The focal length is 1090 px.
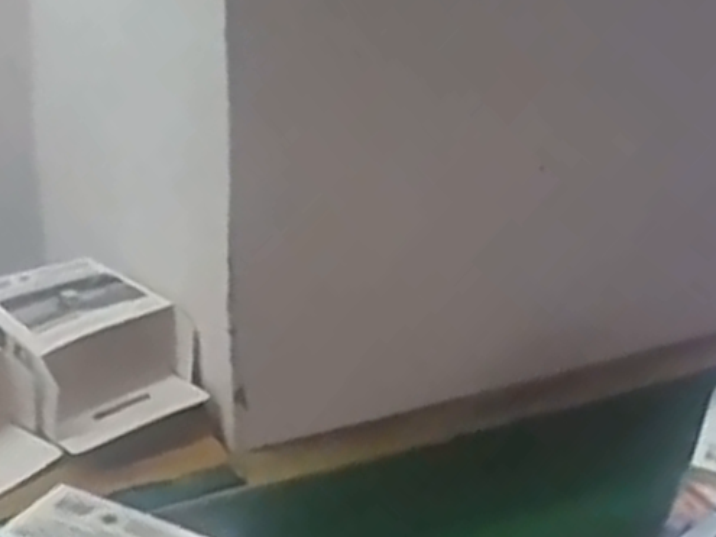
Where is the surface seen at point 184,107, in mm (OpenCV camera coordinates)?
(-149, -138, 945)

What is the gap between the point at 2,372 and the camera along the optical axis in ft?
3.147

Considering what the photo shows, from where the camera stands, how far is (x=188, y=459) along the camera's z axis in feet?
3.108

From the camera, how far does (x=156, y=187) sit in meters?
1.017

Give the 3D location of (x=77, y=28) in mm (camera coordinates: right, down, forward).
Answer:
(-257, -220, 1012)

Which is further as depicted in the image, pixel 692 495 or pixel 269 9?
pixel 269 9

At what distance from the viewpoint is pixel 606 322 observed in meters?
1.319

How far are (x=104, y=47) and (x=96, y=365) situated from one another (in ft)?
0.958

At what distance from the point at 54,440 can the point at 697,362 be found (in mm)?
704

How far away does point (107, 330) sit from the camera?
3.275 ft

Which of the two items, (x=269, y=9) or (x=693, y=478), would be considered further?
(x=269, y=9)

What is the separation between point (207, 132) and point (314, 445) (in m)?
0.299

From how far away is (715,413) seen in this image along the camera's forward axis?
88.3cm

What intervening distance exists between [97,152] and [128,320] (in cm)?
18.4

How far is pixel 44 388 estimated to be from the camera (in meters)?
0.942

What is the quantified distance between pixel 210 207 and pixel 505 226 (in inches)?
17.41

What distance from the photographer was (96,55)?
3.306ft

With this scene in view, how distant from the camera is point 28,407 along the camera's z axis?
37.81 inches

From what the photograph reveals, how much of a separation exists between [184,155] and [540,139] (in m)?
0.391

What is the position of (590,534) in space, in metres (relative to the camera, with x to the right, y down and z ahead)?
(0.179, 0.204, 0.827)
